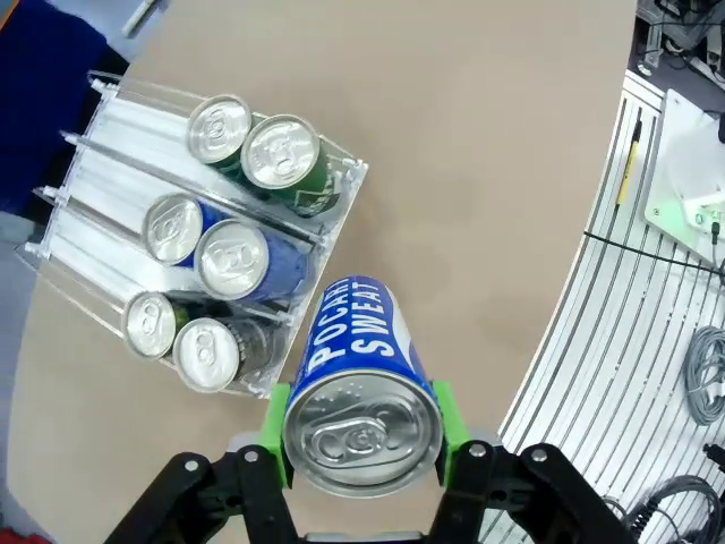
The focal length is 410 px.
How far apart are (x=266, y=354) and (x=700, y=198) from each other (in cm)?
58.9

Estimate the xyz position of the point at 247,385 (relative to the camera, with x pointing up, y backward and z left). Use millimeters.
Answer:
(-112, -389, 118)

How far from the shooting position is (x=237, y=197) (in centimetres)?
39.8

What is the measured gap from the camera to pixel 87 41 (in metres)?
0.453

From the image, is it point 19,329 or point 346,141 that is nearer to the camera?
point 346,141

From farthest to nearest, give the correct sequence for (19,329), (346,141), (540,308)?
(19,329) > (346,141) > (540,308)

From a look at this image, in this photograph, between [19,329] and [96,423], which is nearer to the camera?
[96,423]

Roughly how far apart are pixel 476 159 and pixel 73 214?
1.594 feet

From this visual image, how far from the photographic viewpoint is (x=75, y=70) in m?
0.448

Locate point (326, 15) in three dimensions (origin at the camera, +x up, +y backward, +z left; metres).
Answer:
(0.304, -0.411, 0.044)

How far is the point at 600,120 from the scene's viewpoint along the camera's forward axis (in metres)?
0.374

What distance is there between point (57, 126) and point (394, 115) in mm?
504

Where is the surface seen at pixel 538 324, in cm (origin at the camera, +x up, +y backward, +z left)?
(-4.9, -36.9, -16.9)

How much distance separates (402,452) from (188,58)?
0.502m

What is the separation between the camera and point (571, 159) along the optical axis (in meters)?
0.376

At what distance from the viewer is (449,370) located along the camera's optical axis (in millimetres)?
375

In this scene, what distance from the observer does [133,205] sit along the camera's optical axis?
0.413 m

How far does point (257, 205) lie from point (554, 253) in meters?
0.298

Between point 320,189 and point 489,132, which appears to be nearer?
point 320,189

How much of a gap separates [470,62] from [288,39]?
20.9 cm

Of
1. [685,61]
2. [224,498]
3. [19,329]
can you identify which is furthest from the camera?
[19,329]

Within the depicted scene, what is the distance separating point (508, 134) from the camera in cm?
38.4

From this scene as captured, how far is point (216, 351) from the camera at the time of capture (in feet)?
0.882
